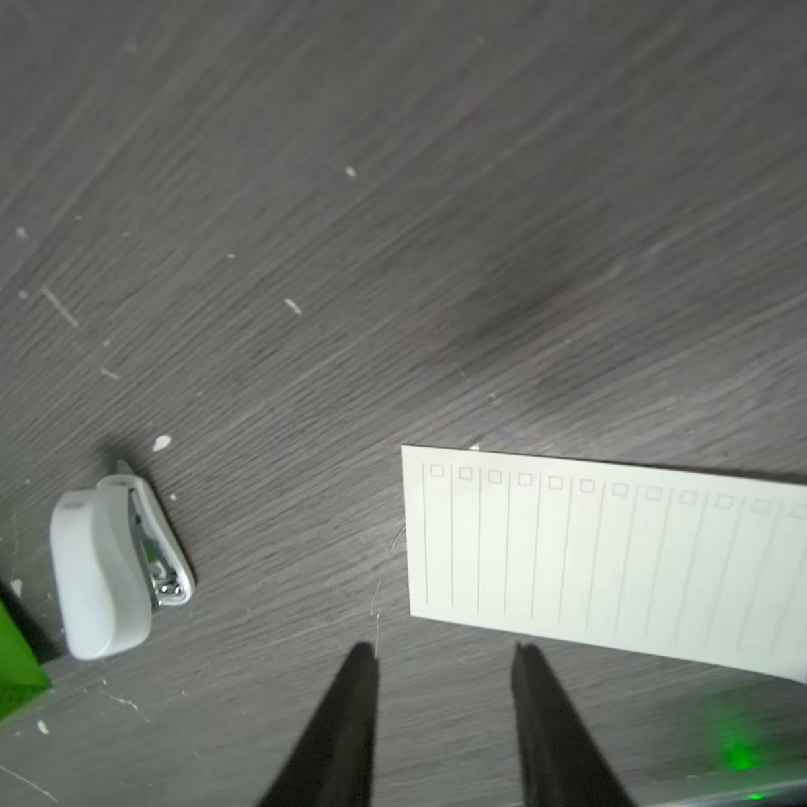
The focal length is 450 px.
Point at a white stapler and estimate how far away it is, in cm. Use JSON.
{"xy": [121, 567], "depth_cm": 16.7}
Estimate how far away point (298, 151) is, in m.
0.128
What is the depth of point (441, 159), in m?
0.121
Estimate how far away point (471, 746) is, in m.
0.198
